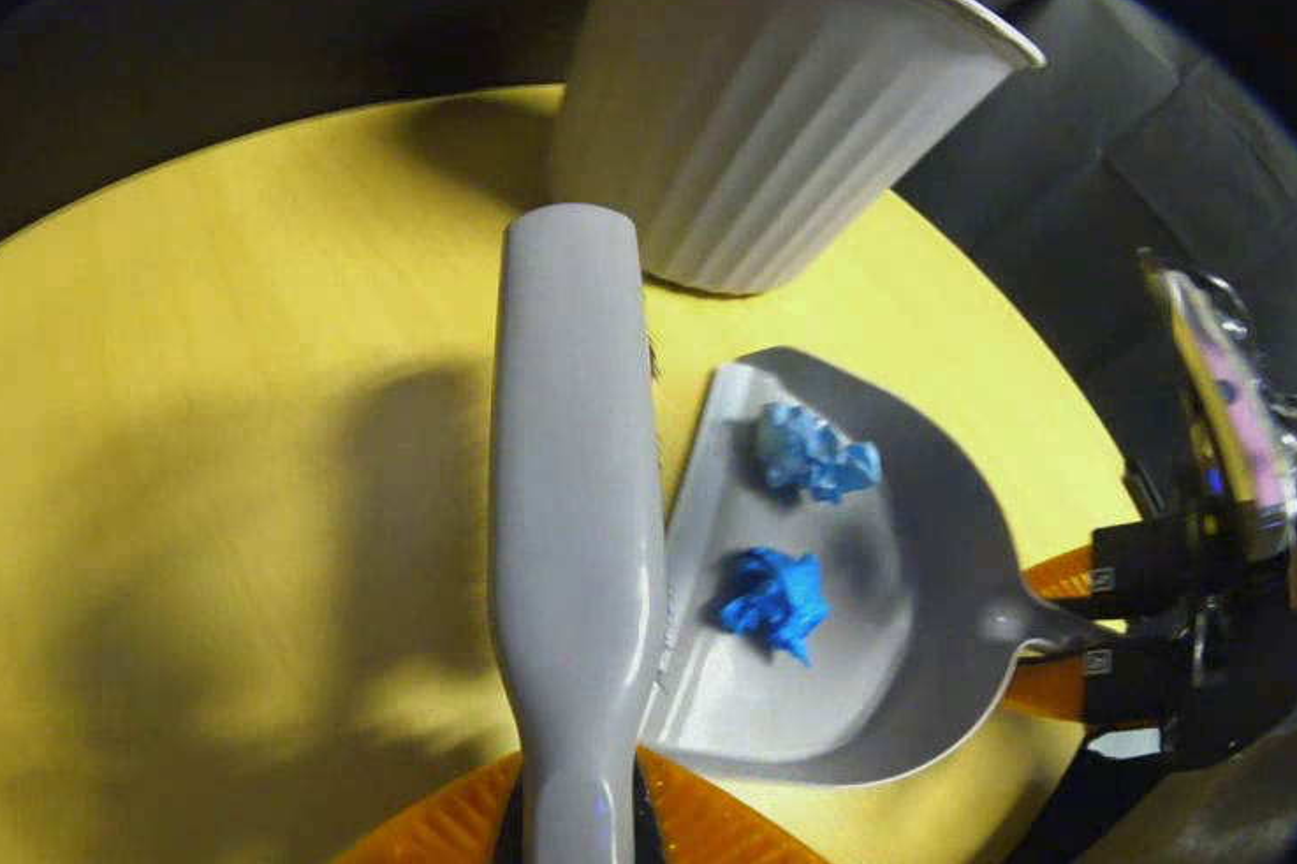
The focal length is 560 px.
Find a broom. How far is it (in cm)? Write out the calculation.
Position in the image: (565, 516)
Edge pixels: (502, 667), (652, 667)
Size in the image = 652 - 502 = 150 px
Real size ≈ 3.0 cm
Distance from the camera = focal length × real size / size in the image = 560 × 3.0 / 150 = 11.2 cm
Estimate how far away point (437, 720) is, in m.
0.19
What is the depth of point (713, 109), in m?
0.17
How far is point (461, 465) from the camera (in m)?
0.23
